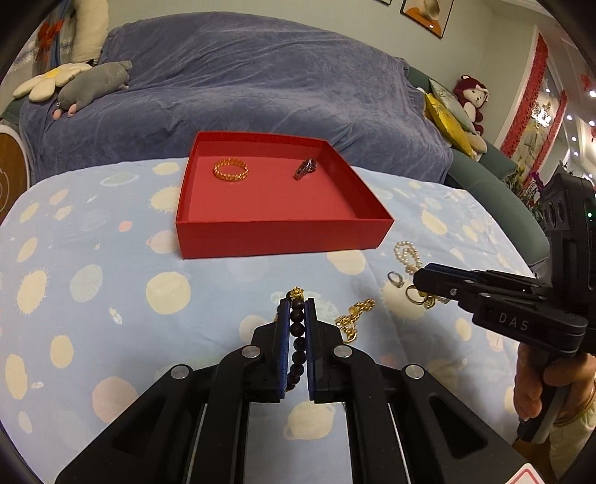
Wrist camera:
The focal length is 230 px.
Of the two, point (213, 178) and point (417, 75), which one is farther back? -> point (417, 75)
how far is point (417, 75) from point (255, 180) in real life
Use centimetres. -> 183.8 cm
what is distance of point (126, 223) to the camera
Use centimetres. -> 22.4 cm
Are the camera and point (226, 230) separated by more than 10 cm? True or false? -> true
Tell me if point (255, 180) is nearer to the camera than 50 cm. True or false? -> true
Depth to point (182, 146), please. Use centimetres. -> 69.4 cm
